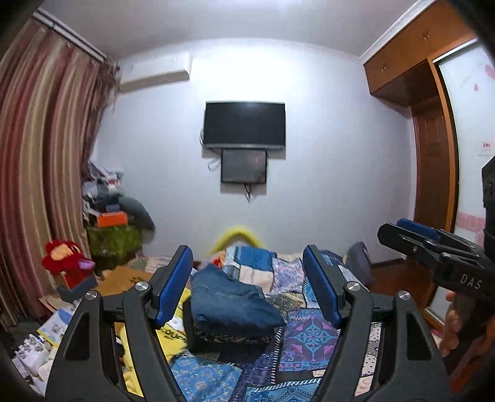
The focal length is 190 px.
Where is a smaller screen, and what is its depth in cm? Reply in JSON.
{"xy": [244, 167], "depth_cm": 161.8}
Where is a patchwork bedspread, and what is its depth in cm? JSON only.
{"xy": [309, 340], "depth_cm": 41.9}
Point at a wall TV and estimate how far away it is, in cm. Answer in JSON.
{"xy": [244, 125], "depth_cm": 158.5}
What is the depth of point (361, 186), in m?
1.725
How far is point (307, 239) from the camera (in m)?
1.772
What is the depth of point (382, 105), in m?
1.643
